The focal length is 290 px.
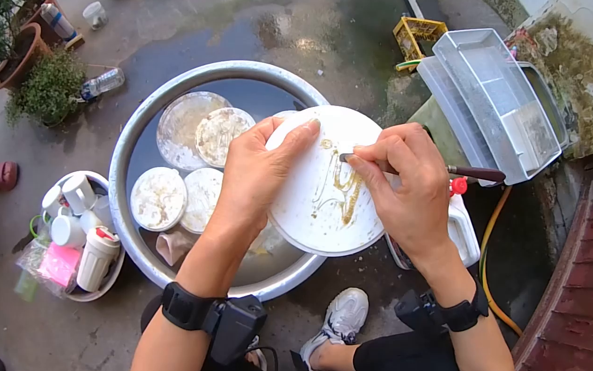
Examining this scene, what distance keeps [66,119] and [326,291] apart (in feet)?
3.338

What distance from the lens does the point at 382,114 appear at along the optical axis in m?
0.811

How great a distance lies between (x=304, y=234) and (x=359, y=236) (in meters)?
0.055

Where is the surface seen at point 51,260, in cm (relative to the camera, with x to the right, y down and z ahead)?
(-61.4, 16.2, 50.6)

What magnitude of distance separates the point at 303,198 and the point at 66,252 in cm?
67.5

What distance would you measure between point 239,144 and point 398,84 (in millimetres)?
759

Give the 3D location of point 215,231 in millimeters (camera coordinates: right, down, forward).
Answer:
(-65, 36, 224)

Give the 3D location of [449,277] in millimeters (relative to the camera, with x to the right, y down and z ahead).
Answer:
(147, 84, 237)

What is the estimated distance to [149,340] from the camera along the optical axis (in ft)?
0.702

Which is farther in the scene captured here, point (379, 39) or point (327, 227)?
point (379, 39)

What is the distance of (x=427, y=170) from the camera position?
224 mm

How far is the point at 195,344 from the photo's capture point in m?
0.228

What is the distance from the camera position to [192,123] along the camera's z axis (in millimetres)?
647

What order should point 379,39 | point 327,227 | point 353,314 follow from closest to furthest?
point 327,227 → point 353,314 → point 379,39

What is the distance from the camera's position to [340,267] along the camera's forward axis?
27.95 inches

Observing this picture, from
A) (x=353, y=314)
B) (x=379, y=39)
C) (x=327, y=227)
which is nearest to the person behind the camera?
(x=327, y=227)

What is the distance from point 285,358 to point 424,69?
0.760 m

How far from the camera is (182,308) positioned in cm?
21.6

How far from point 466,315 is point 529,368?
1.799 feet

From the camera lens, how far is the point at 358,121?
28.1cm

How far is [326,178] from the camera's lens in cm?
27.3

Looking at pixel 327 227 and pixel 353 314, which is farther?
pixel 353 314

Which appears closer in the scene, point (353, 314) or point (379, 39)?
point (353, 314)
